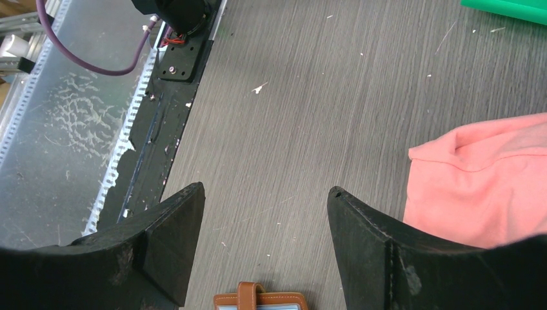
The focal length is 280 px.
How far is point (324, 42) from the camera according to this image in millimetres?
328

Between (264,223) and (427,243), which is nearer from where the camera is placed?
(427,243)

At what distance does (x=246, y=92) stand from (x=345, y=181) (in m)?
0.171

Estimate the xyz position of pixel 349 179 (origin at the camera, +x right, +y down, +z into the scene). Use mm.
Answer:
(79, 21, 276)

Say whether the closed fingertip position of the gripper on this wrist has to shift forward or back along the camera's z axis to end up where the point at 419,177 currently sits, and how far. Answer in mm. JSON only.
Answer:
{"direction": "forward", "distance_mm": 84}

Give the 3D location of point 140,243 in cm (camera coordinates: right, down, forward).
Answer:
(-3.7, 2.4, 7.9)

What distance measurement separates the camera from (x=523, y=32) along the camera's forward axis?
24.4 centimetres

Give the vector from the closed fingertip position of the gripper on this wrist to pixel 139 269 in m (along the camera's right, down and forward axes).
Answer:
(-0.034, 0.013, -0.071)

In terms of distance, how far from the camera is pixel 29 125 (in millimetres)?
571

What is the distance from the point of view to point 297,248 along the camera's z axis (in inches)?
11.09

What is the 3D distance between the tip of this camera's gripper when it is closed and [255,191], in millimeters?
171

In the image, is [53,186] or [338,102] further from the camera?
[53,186]

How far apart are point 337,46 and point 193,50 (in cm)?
21.1

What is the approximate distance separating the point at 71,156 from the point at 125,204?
0.569 ft

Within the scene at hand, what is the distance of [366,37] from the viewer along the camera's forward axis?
30.8 cm

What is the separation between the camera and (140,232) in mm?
83

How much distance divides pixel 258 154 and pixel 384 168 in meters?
0.139

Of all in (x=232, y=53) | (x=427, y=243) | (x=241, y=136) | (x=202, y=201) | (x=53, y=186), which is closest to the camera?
(x=427, y=243)

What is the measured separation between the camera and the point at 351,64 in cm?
30.6

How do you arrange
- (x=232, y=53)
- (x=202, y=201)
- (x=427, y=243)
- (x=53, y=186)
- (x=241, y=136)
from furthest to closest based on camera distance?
(x=53, y=186), (x=232, y=53), (x=241, y=136), (x=202, y=201), (x=427, y=243)

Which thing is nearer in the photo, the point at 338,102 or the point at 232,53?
the point at 338,102

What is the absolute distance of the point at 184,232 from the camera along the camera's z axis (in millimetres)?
118

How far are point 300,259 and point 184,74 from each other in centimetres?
29.8

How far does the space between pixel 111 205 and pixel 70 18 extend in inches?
18.93

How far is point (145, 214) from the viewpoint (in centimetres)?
10.2

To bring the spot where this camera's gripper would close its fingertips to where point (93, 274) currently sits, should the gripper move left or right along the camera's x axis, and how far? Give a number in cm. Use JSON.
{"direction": "left", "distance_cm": 3.4}

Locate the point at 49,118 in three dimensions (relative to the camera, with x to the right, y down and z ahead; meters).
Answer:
(-0.434, -0.079, 0.544)
